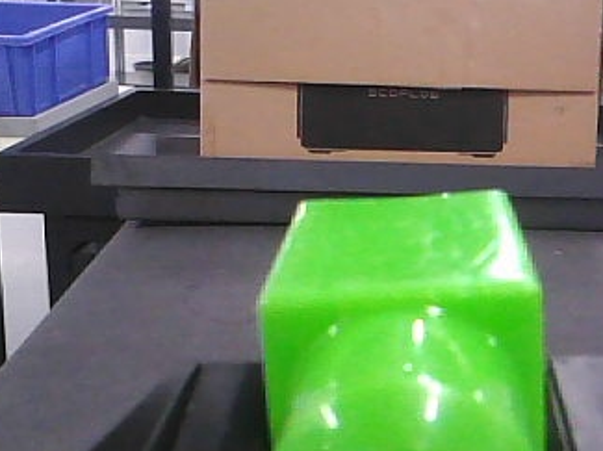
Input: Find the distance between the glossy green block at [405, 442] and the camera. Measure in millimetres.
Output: approx. 82 mm
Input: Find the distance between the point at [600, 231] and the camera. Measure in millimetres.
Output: approx. 1017 mm
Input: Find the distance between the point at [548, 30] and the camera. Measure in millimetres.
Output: approx. 981 mm
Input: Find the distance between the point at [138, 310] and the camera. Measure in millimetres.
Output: approx. 826 mm
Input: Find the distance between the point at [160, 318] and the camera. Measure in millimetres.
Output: approx. 810 mm
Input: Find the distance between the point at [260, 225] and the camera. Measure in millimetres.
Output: approx. 1037 mm
